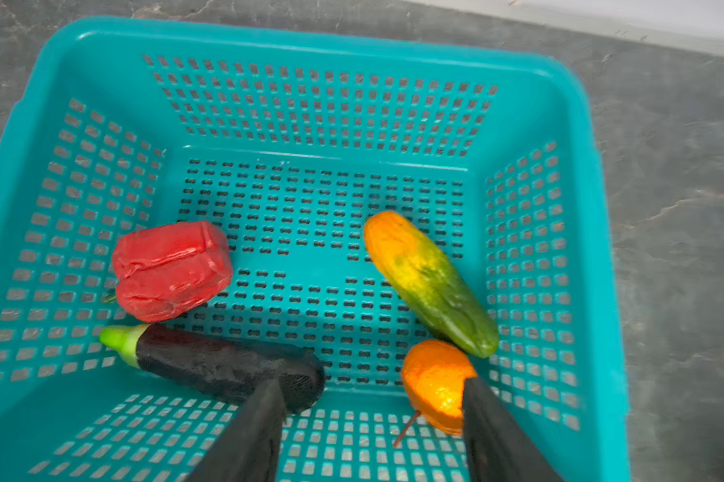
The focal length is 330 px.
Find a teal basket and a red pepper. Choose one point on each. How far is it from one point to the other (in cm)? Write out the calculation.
Teal basket: pixel (322, 38), depth ≈ 21.7 cm
Red pepper: pixel (171, 271), depth ≈ 22.5 cm
Offset across the image ≈ 18.0 cm
Depth offset = 22.5 − 21.7 = 0.8 cm
Distance = √(offset across the image² + depth offset²) = √(18.0² + 0.8²) = 18.0 cm
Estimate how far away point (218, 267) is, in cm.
24.0
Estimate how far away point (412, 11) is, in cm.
35.5
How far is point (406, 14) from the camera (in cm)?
35.3
